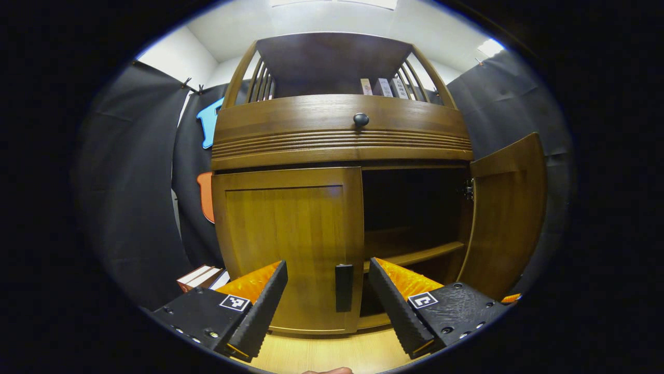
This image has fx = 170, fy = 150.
1. Give me the range from the camera to the spot at pixel column 239, row 208.
24.8 centimetres
2. Which is closer: the spot at pixel column 227, row 107, the spot at pixel column 195, row 197?
the spot at pixel column 227, row 107
3. What's the z-distance of the spot at pixel column 429, row 163 from the camera?
27.8 centimetres
4. Let me know the depth of the spot at pixel column 457, row 238.
30.5 centimetres
5. Estimate how far from the lens the spot at pixel column 431, row 285 is.
7.9 centimetres
6. Camera-to-spot at pixel column 437, row 86 range?
31.6 centimetres
